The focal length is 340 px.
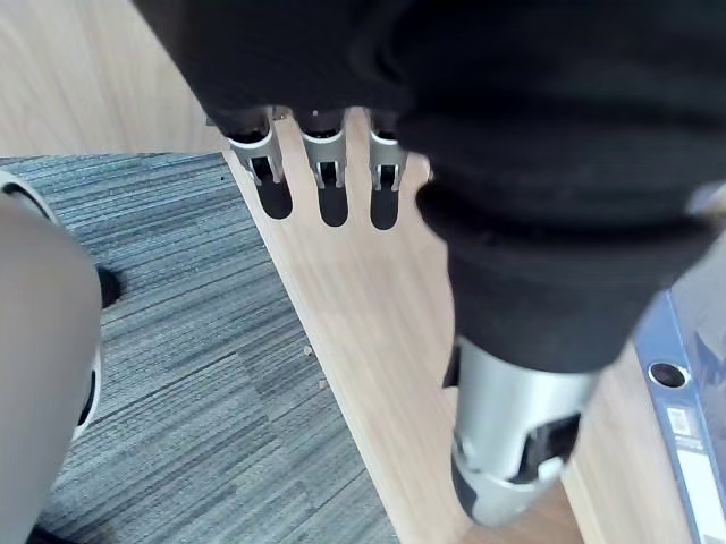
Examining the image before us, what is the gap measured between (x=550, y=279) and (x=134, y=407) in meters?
0.601

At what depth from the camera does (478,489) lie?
7.3cm

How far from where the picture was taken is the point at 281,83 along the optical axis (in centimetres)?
6.4

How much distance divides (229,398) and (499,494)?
56.4 centimetres

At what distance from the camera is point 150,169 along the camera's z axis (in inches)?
20.81

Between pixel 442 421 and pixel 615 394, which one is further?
pixel 442 421

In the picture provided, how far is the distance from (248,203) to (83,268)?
0.420 m

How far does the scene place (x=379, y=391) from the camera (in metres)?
0.615

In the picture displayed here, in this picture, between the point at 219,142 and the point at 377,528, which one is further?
the point at 377,528

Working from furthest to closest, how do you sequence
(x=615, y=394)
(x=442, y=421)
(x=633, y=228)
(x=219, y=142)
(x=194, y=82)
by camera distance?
(x=442, y=421)
(x=219, y=142)
(x=615, y=394)
(x=194, y=82)
(x=633, y=228)

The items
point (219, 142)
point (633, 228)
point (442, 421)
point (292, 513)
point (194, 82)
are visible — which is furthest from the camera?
point (442, 421)

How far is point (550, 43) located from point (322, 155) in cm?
12.2

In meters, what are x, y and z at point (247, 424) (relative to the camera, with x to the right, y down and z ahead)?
(-0.205, 0.232, 0.560)

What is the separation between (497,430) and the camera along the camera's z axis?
62 millimetres

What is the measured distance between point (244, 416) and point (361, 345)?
0.222 meters

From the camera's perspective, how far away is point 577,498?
0.236 metres

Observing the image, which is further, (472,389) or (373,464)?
(373,464)

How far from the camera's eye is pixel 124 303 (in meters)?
0.496

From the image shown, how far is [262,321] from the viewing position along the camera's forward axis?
59.0cm

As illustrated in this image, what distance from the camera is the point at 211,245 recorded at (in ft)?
1.844

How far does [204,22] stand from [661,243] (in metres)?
0.075

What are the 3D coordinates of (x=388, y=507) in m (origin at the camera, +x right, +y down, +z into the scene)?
(0.028, 0.424, 0.649)

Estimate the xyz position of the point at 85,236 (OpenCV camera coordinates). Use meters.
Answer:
(-0.404, -0.065, 0.483)
